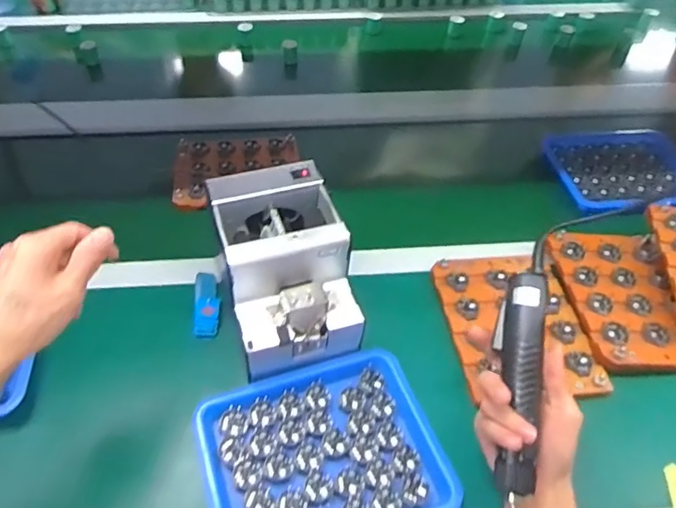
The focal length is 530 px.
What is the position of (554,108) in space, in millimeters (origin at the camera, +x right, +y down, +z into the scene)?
(786, -532, 1956)

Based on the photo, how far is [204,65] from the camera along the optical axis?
1595 millimetres

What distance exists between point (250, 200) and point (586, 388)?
16.06 inches

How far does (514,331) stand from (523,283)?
5.0 centimetres

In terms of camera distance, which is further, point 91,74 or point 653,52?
point 653,52

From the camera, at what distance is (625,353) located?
598 millimetres

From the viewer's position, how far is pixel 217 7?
47.96 inches

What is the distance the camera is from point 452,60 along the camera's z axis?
1.301 metres

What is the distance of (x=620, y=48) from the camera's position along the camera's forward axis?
4.108 ft

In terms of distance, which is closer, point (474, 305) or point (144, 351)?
point (474, 305)

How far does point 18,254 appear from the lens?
1.240 feet

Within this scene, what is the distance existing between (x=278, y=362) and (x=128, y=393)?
0.285m

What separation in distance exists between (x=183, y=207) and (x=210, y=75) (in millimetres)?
1051

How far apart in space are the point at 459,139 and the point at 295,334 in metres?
1.460

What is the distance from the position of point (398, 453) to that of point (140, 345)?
0.389 metres

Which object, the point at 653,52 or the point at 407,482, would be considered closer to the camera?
the point at 407,482

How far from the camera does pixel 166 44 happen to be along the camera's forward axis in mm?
1328

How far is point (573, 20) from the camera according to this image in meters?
1.216

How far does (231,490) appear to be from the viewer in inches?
19.24

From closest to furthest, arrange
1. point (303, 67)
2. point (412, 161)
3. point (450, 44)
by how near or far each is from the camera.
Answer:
point (450, 44) → point (303, 67) → point (412, 161)

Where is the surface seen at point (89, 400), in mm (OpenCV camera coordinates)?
(-321, 189, 670)

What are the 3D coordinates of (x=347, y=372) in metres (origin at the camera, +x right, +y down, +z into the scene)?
(0.010, 0.127, 0.573)

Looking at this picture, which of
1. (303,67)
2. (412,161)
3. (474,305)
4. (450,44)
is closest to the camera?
(474,305)
